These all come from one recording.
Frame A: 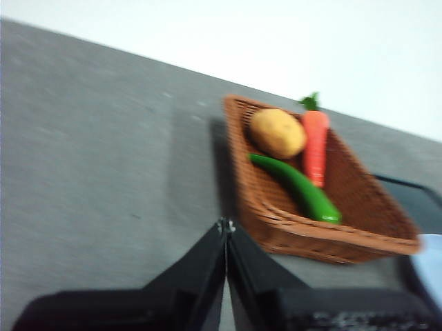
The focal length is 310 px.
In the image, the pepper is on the right.
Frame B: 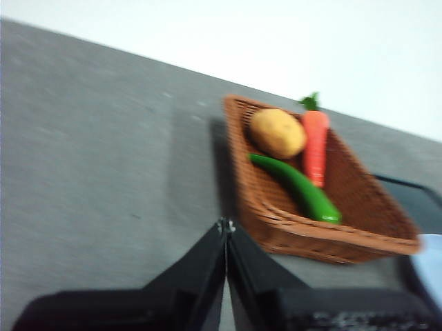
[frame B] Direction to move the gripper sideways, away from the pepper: left.
